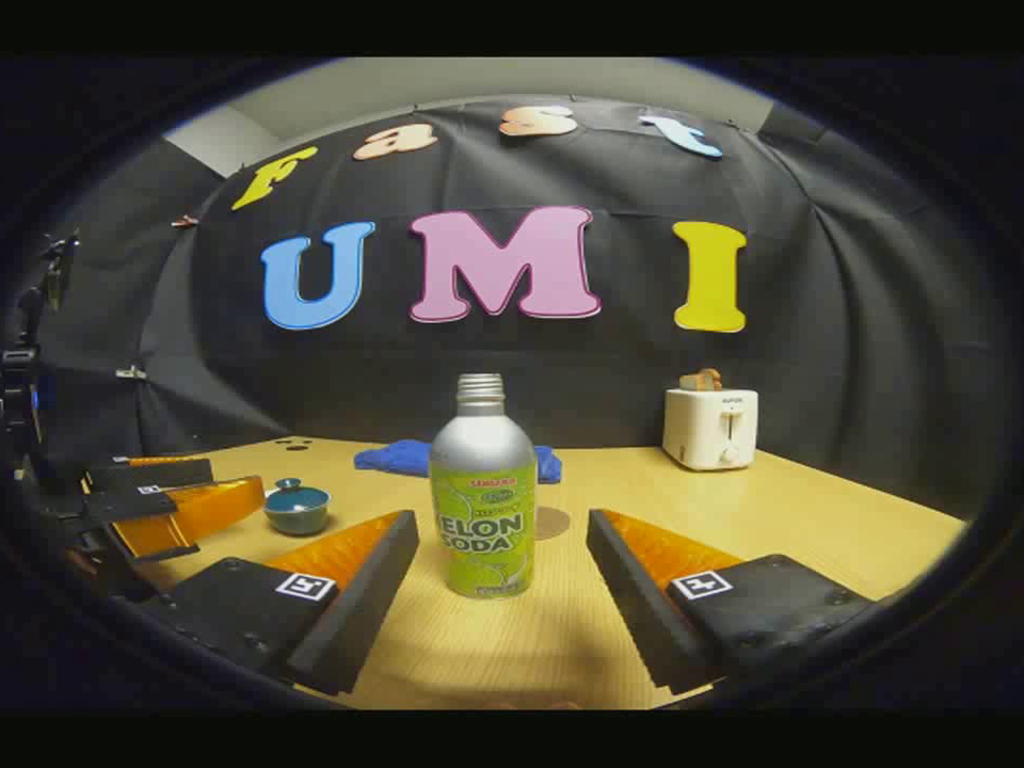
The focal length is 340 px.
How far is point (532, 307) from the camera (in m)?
0.659
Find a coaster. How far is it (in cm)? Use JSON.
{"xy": [553, 523], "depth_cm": 36.5}
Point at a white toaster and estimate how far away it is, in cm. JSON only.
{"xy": [710, 428], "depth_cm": 50.5}
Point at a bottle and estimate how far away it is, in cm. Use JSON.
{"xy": [482, 491], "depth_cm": 19.2}
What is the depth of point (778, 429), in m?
0.638
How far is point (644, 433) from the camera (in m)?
0.709
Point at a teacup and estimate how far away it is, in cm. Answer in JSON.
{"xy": [297, 508], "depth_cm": 27.9}
